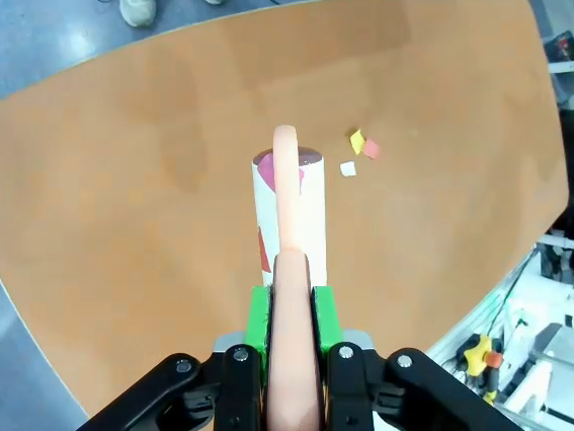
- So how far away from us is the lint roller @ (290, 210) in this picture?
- Looks like 17.7 cm.
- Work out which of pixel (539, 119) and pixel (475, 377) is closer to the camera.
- Pixel (539, 119) is nearer.
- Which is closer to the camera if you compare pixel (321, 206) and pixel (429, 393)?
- Should be pixel (429, 393).
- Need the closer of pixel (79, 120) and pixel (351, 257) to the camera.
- Pixel (79, 120), by the look of it.
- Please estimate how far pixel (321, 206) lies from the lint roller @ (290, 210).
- roughly 3.3 cm
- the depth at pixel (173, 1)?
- Maybe 107.7 cm.
